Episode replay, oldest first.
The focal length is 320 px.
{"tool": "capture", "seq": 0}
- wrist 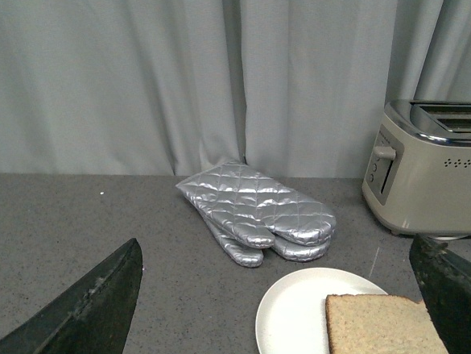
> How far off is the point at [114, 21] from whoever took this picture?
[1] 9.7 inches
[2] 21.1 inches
[2]
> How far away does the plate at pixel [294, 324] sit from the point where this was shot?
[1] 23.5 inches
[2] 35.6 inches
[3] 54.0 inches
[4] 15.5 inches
[4]
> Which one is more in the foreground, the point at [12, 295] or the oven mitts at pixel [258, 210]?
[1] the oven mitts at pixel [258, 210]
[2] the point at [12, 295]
[2]
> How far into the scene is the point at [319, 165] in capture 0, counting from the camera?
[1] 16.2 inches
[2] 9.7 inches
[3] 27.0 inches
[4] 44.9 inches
[3]
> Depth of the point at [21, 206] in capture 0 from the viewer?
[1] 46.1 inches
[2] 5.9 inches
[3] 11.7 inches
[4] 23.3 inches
[4]
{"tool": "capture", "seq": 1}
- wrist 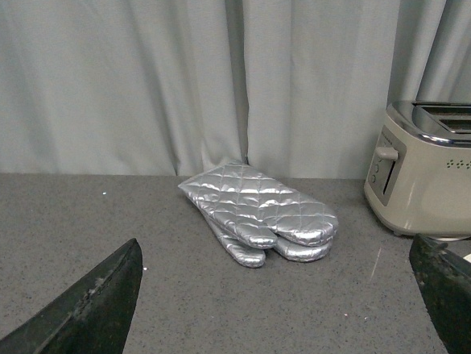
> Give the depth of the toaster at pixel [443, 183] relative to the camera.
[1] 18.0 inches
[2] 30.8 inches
[1]
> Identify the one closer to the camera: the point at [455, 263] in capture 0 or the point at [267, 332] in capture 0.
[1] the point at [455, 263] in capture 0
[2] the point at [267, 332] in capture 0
[1]
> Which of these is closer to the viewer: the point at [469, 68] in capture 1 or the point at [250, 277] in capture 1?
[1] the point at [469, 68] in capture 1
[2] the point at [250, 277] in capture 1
[2]
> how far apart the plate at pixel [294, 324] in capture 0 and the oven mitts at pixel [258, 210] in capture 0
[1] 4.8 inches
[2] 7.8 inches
[2]
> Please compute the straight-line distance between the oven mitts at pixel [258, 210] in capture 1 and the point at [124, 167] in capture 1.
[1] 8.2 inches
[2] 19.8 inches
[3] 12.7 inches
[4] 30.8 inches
[3]
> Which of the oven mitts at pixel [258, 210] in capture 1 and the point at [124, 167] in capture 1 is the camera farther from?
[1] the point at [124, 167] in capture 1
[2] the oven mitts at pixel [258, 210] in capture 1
[1]
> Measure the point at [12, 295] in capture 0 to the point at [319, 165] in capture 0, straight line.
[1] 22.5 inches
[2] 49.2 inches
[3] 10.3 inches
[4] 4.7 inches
[1]
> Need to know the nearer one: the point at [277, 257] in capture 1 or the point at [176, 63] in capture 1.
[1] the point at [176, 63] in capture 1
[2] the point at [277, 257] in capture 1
[2]
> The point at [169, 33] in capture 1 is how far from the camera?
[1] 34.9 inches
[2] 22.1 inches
[2]
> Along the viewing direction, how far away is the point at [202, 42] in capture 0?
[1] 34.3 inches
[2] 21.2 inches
[2]
